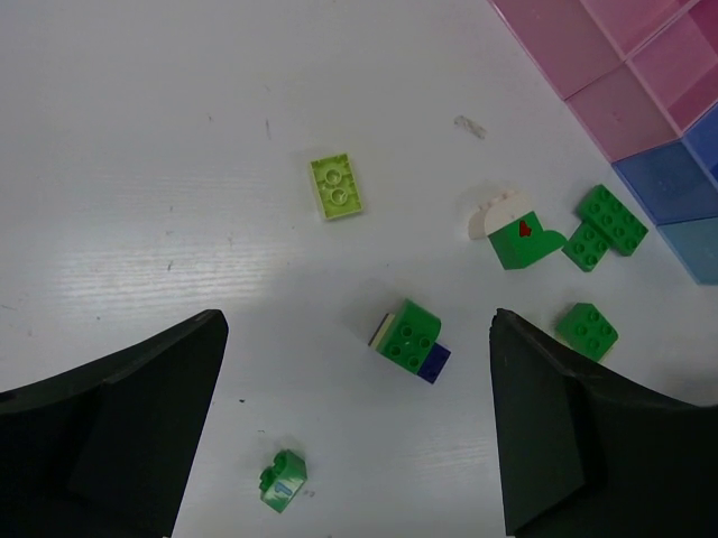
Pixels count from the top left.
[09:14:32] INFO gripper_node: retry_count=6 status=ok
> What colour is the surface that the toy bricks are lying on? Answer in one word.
White
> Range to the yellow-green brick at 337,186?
14 inches
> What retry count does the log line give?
6 retries
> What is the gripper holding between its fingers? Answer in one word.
Nothing
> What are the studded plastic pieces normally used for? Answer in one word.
Building
